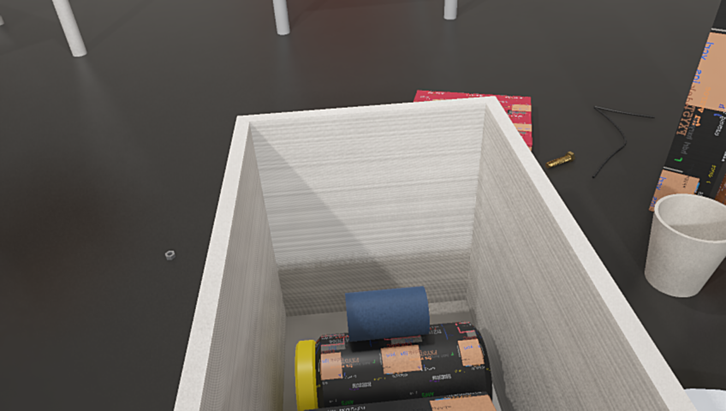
[INFO] estimated depth of the jar at (391, 367) (inches): 15.6
[INFO] the cup at (681, 253)/the cylinder at (387, 313) farther from lens: cup
[INFO] point (704, 133) depth (from camera) (inches): 22.5
